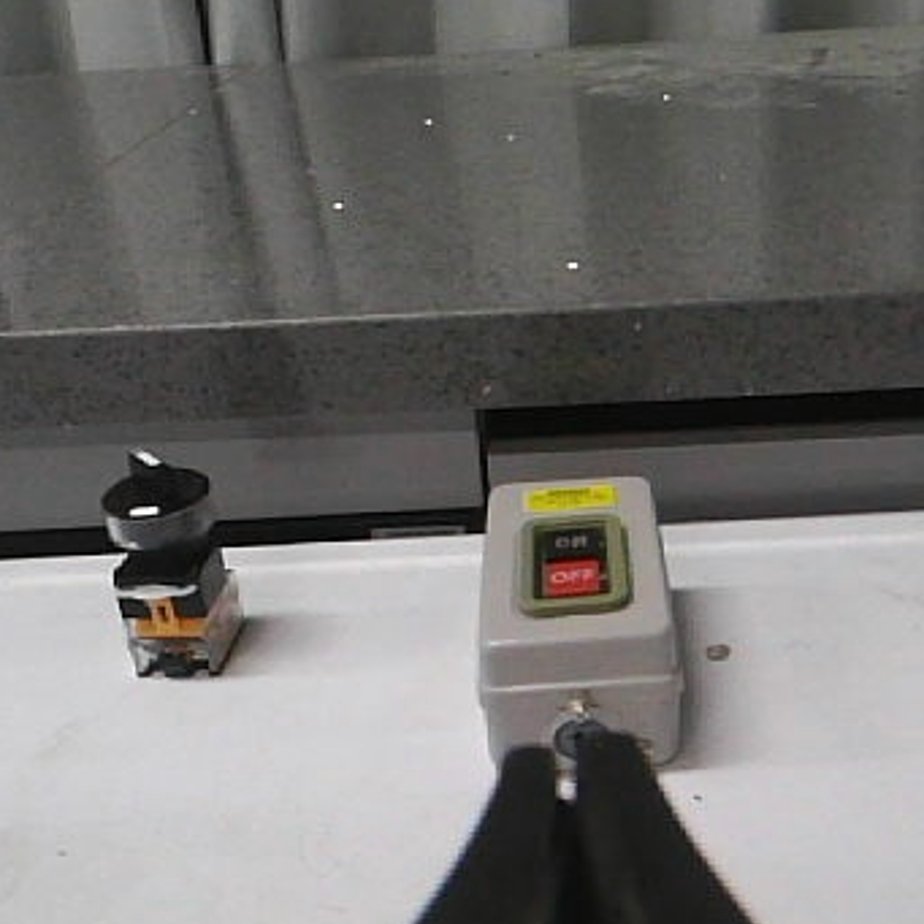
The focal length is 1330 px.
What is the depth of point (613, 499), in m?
0.441
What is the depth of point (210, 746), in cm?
42.1
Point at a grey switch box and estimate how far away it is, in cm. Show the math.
Pixel: (581, 643)
Endpoints: (480, 620), (673, 620)
Size in the image = 673 - 480 = 193 px
True size ≈ 5.6 cm
Depth = focal length · true size / size in the image = 1330 · 5.6 / 193 = 38.6 cm
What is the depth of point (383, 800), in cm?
39.3
